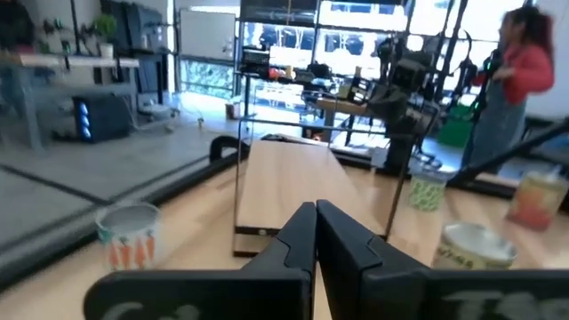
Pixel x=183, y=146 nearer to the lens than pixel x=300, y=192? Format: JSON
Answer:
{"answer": false}
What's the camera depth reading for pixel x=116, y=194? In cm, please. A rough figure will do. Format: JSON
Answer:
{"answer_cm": 207}
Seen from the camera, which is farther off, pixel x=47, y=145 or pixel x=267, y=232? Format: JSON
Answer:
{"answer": "pixel x=47, y=145"}
